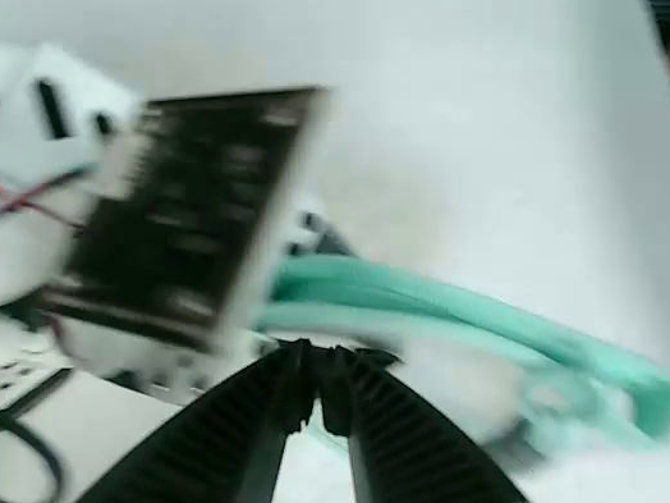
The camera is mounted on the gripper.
<question>Is the spot at pixel (x=643, y=168) in front of the spot at pixel (x=605, y=495), as seen from the camera?</question>
<answer>nope</answer>
<question>What's the camera's distance to the spot at pixel (x=377, y=410)? Answer in a sentence.</question>
<answer>The depth is 4.3 inches.</answer>
<question>Please tell me whether the spot at pixel (x=72, y=53) or the spot at pixel (x=408, y=108) is farther from the camera. Answer in a sentence.</question>
<answer>I think the spot at pixel (x=408, y=108).</answer>
<question>So how far away from us is the spot at pixel (x=569, y=485) in this picture? Answer in a sentence.</question>
<answer>That's 14.5 inches.</answer>
<question>Would you say the spot at pixel (x=278, y=21) lies more than 9 inches from where the camera is?</question>
<answer>yep</answer>
